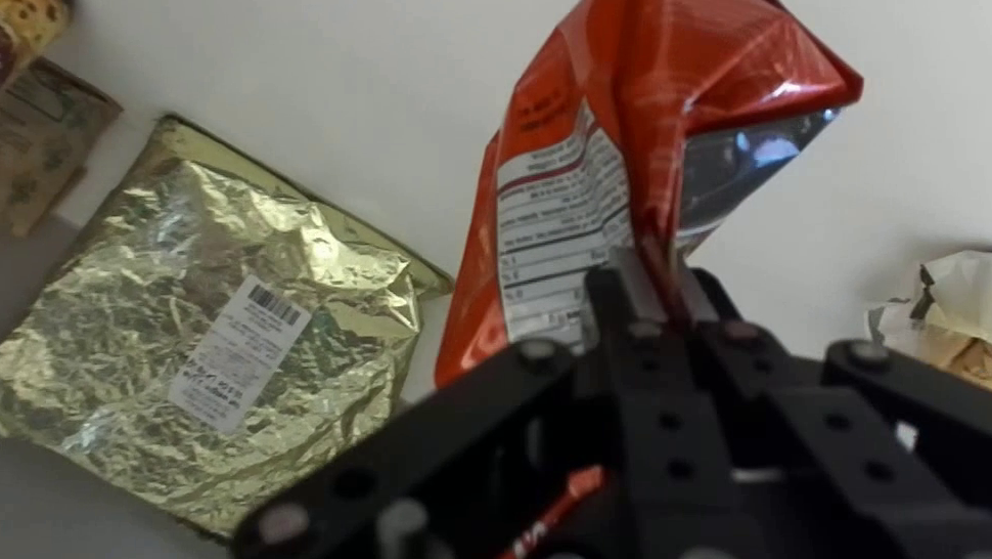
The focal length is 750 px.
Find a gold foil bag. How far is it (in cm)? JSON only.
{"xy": [197, 367], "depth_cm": 56.9}
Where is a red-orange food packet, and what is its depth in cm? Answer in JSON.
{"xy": [683, 87], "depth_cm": 15.8}
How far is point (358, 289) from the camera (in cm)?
62.1
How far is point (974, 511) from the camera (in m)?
0.08
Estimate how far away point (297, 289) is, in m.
0.60
